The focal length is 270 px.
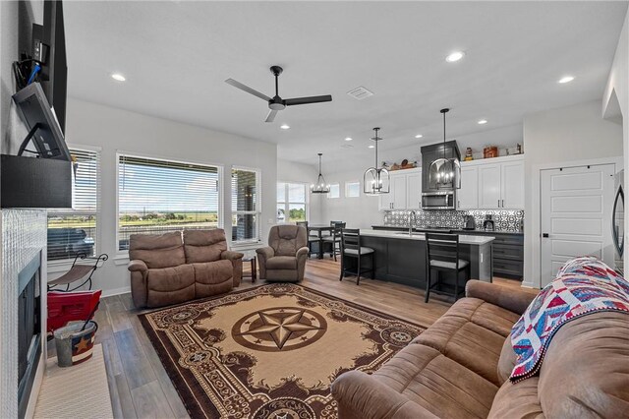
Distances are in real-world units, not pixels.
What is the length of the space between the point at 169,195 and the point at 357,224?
17.4ft

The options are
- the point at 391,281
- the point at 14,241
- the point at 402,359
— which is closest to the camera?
the point at 14,241

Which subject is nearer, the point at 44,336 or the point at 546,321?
the point at 546,321

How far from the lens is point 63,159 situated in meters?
1.13

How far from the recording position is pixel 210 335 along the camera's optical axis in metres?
2.78

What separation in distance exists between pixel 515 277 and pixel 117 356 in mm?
6048

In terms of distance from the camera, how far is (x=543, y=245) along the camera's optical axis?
4.34 m

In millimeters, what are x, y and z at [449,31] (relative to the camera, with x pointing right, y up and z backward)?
(1184, 1554, -2395)

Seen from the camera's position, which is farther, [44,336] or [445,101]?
[445,101]

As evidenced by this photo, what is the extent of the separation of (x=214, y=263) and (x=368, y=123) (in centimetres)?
351

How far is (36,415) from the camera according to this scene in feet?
4.95

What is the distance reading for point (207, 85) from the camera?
3.38 m

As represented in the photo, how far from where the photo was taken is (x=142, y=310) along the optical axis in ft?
11.4

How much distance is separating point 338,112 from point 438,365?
3.78 meters

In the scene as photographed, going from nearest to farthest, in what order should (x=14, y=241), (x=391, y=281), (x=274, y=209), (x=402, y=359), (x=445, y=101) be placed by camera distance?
(x=14, y=241)
(x=402, y=359)
(x=445, y=101)
(x=391, y=281)
(x=274, y=209)

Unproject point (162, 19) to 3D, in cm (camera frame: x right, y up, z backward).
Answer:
(-124, 155, -223)

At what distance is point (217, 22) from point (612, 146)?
520 centimetres

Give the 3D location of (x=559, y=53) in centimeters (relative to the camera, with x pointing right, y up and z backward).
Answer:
(245, 156, -274)

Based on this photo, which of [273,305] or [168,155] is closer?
[273,305]

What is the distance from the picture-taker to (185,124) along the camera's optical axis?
4906 millimetres

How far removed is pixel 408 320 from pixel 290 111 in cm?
338

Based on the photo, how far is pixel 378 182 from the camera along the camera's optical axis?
4859 millimetres

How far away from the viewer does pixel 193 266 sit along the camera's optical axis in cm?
387
